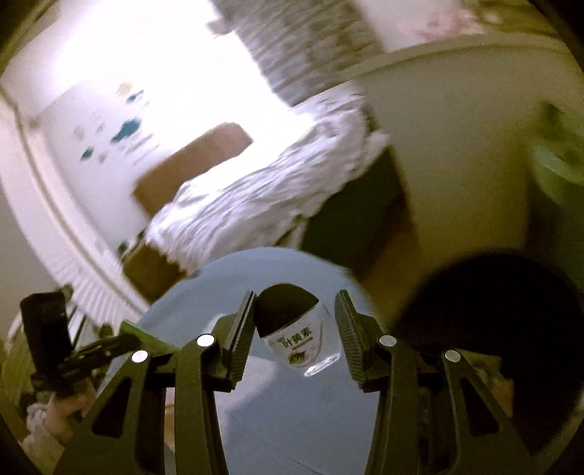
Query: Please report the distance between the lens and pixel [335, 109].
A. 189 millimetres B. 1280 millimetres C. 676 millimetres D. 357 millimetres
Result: B
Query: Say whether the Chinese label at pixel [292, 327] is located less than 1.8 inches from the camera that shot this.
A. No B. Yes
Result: A
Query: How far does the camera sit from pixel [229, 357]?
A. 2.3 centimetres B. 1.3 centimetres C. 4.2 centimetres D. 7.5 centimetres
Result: D
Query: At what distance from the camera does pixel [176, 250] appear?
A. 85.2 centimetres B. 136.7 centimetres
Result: B
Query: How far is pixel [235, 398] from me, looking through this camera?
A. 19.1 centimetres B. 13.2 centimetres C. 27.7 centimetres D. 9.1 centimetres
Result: A
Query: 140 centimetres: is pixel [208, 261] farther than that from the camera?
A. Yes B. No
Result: B
